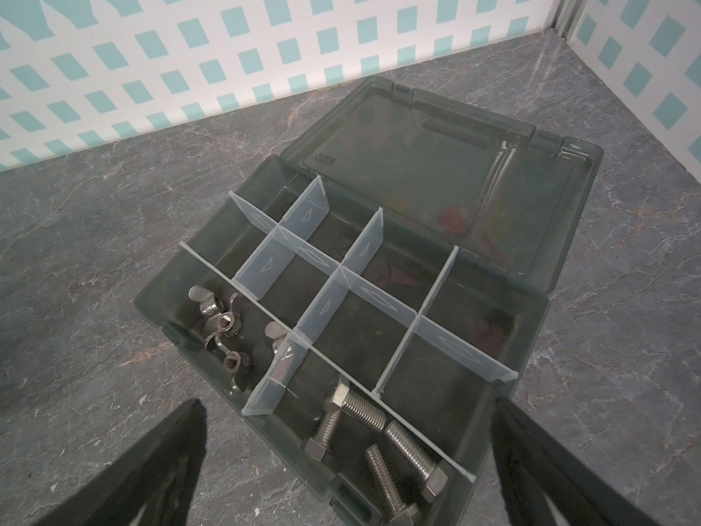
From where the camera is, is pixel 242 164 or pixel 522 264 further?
pixel 242 164

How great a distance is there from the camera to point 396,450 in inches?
9.06

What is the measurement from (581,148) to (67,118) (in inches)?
28.26

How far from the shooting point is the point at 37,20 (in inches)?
13.92

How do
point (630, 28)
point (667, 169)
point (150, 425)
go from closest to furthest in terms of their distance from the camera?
1. point (150, 425)
2. point (667, 169)
3. point (630, 28)

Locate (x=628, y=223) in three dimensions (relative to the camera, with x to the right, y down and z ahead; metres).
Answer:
(0.271, -0.037, 0.289)

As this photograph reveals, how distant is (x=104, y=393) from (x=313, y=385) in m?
0.208

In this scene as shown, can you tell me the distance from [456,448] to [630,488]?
0.377 feet

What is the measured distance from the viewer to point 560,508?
67mm

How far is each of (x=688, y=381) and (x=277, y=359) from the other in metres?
0.313

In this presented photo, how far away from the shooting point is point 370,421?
22.8 centimetres

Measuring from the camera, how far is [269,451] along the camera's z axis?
0.810ft

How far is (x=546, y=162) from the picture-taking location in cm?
32.7

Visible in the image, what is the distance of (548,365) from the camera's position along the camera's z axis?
247mm

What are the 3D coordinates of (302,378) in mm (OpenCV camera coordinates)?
(-43, 95, 263)

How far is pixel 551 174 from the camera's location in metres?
0.320

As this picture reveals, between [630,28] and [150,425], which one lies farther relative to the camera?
[630,28]
